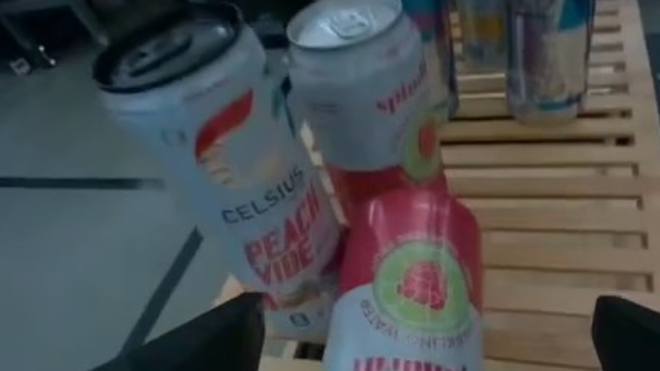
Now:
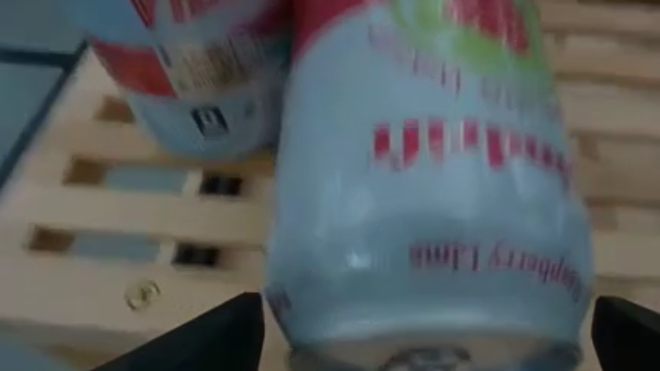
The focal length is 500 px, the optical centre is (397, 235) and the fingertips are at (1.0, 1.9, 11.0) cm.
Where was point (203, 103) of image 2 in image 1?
[295, 313]
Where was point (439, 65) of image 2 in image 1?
[387, 326]
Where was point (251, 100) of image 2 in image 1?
[322, 308]
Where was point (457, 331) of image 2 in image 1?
out of view
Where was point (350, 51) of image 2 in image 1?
[351, 312]
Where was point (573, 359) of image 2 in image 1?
out of view
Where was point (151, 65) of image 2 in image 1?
[268, 297]
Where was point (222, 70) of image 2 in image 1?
[304, 295]
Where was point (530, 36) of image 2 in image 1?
[451, 296]
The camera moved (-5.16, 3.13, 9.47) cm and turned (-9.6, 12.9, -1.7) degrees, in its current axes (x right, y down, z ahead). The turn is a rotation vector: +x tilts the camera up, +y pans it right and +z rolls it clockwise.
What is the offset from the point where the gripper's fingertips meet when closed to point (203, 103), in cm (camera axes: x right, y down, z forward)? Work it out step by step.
Same point in image 1: (295, 313)
Lens distortion: small
Without the rotation = (295, 313) rotated by (9.6, -12.9, 1.7) degrees = (171, 226)
Parallax in y = 226 − 103 = 123 px
Pixels from centre = 226 − 235 = -9 px
Depth = (focal length × move down − pixels from centre × move ahead) / parallax = (500 × 3.13 − (-9) × 9.47) / 123 = (1565 − (-85.23)) / 123 = 1650.23 / 123 = 13.4 cm
Right of the camera = (x − centre x) × depth / focal length = (203 − 397) × 13.4 / 500 = -5.2 cm
Down from the camera = (y − centre y) × depth / focal length = (103 − 235) × 13.4 / 500 = -3.5 cm
From the fingertips = (right, down, depth) − fingertips = (-5.2, -3.5, 13.4) − (1.0, 1.9, 11.0) = (-6.2, -5.4, 2.4) cm
Would closing now pinch that exact spot? no
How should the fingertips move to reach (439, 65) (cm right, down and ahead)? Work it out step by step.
Same point in image 1: (387, 326)
Lens distortion: small
Without the rotation = (387, 326) rotated by (9.6, -12.9, 1.7) degrees = (271, 240)
Parallax in y = 240 − 65 = 175 px
Pixels from centre = 240 − 235 = 5 px
Depth = (focal length × move down − pixels from centre × move ahead) / parallax = (500 × 3.13 − 5 × 9.47) / 175 = (1565 − 47.35) / 175 = 1517.65 / 175 = 8.7 cm
Right of the camera = (x − centre x) × depth / focal length = (439 − 397) × 8.7 / 500 = 0.7 cm
Down from the camera = (y − centre y) × depth / focal length = (65 − 235) × 8.7 / 500 = -3.0 cm
From the fingertips = (right, down, depth) − fingertips = (0.7, -3.0, 8.7) − (1.0, 1.9, 11.0) = (-0.3, -4.9, -2.3) cm
Would closing now pinch that exact spot? no
